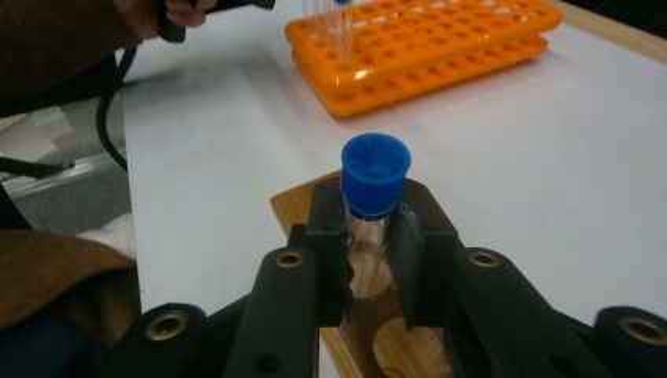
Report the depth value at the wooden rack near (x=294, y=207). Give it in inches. 5.5
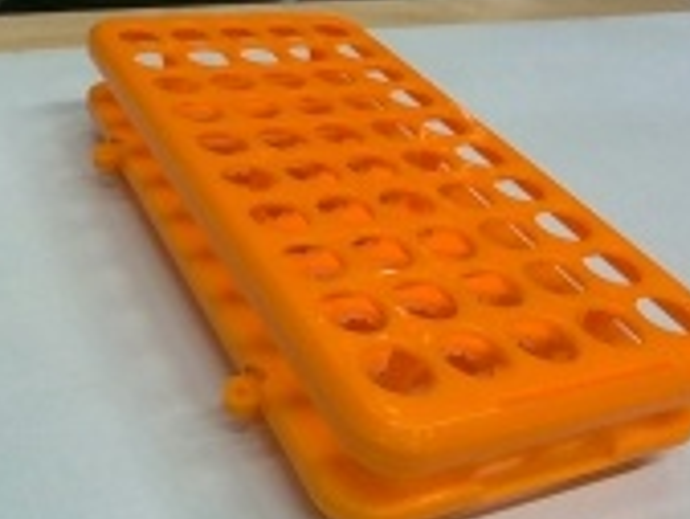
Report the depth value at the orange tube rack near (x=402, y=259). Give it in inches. 10.5
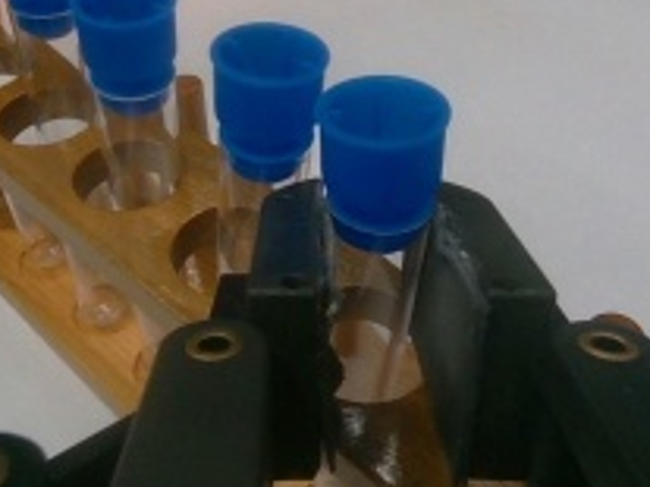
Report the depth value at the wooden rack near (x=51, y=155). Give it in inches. 5.5
